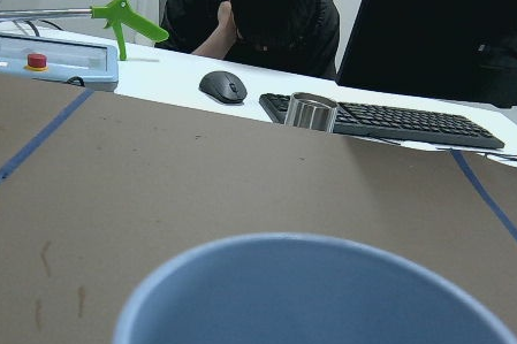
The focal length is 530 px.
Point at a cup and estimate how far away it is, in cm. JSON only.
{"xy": [310, 111], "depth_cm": 60.8}
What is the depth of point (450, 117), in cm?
106.2
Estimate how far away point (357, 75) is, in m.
0.632
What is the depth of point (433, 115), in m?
1.056
